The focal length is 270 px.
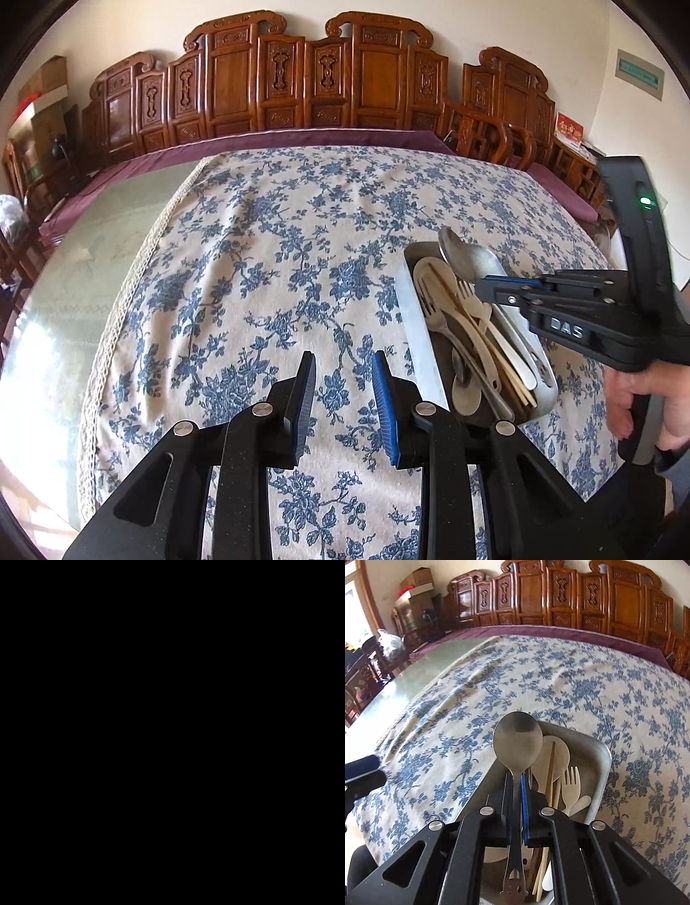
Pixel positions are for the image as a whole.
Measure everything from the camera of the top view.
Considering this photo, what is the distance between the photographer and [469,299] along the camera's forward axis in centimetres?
28.9

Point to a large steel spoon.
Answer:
[463, 254]

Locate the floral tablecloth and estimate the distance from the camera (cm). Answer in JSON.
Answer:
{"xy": [281, 258], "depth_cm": 33.3}

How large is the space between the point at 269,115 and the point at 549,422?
4.610ft

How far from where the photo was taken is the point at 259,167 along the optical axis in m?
0.495

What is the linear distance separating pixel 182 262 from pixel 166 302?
7.3cm

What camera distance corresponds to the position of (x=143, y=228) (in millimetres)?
370

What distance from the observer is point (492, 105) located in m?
1.011

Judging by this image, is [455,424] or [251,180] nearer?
[455,424]

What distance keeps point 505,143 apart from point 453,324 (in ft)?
2.624

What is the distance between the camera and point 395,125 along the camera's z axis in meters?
1.104

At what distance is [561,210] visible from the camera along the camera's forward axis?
530mm

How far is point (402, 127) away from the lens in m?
1.109

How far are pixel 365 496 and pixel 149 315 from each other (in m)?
0.300

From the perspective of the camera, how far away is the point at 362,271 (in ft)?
1.063

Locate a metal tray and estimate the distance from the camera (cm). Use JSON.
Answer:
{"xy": [411, 301], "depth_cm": 24.3}

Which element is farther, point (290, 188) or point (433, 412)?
point (290, 188)

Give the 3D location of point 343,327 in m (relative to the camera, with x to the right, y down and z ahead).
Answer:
(-0.001, 0.036, 0.271)

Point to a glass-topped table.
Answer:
[108, 240]

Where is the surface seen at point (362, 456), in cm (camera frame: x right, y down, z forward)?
(1.5, 13.5, 18.9)

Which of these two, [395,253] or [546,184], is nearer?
[395,253]
